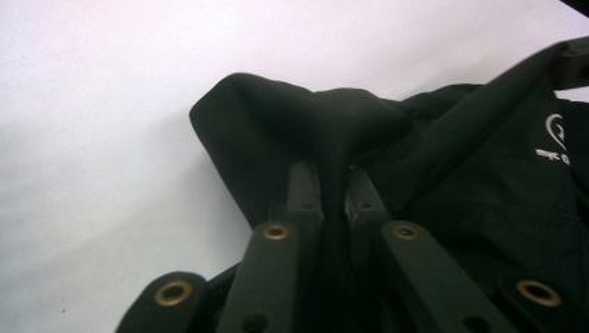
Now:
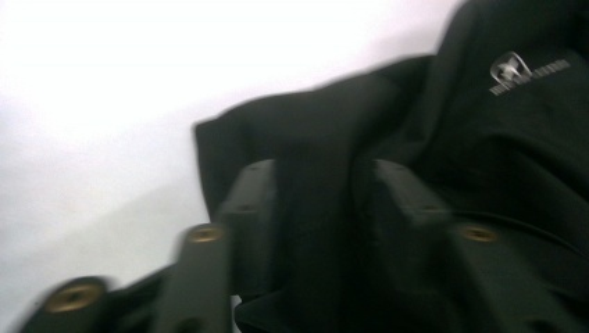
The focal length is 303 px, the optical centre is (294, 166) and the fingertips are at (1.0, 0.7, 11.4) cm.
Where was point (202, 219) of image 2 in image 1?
[208, 230]
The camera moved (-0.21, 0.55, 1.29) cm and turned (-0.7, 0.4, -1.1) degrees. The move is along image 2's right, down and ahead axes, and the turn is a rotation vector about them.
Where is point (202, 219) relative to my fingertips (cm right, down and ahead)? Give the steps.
Same point in image 1: (208, 230)
Lens distortion: small
Corrected for the turn = (208, 230) rotated by (0.7, -0.4, 1.1) degrees = (205, 225)
Disparity in y = 225 - 219 = 6 px, too small to triangulate
Estimated depth ≈ 15.0 cm
Right of the camera = (x - centre x) · depth / focal length = (202 - 294) · 15.0 / 303 = -4.6 cm
Down from the camera = (y - centre y) · depth / focal length = (219 - 166) · 15.0 / 303 = 2.6 cm
Offset = (right, down, depth) - fingertips = (-4.6, 2.6, 15.0) - (1.0, 0.7, 11.4) = (-5.6, 1.9, 3.6) cm
Would closing now pinch that exact spot? no
